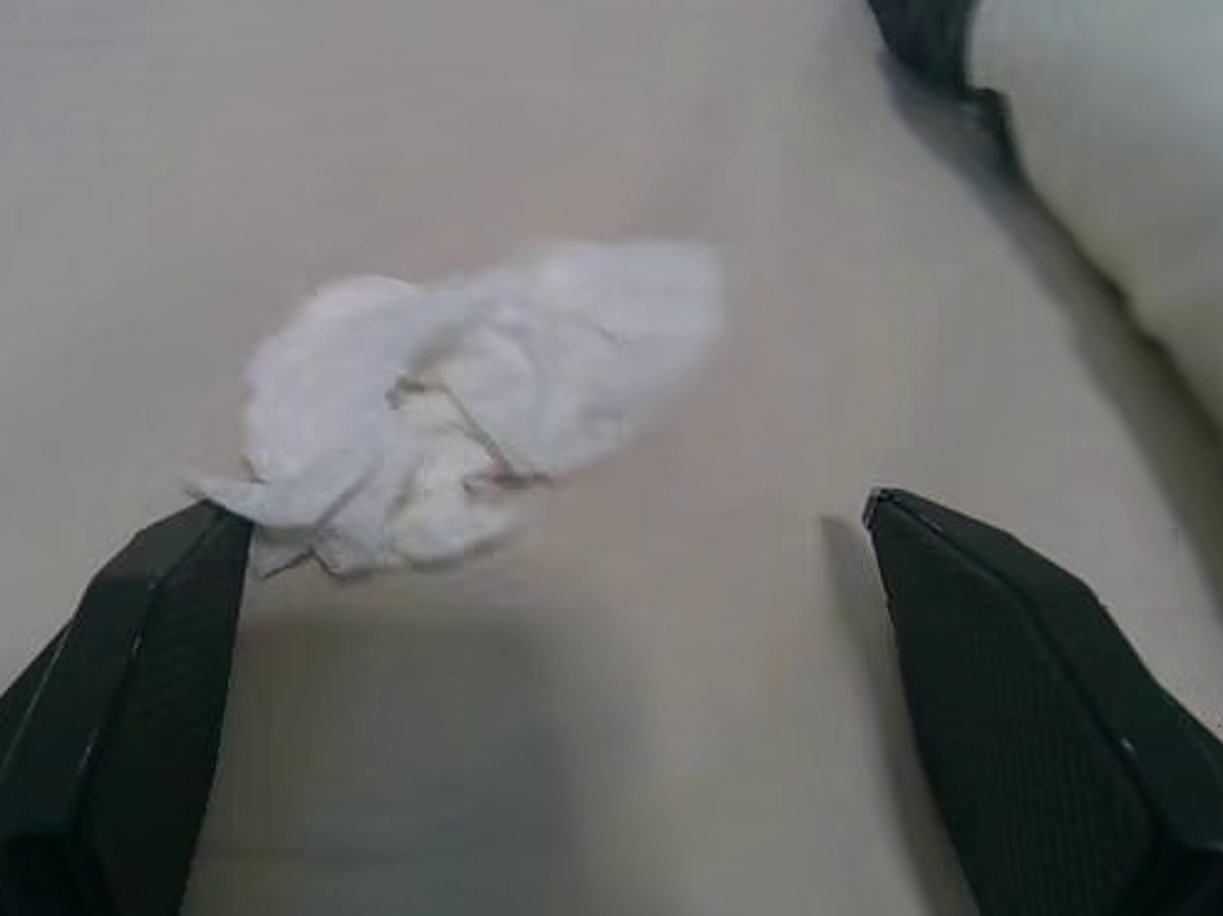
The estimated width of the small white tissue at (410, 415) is 0.052 m.
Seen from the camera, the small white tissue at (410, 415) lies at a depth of 0.112 m.
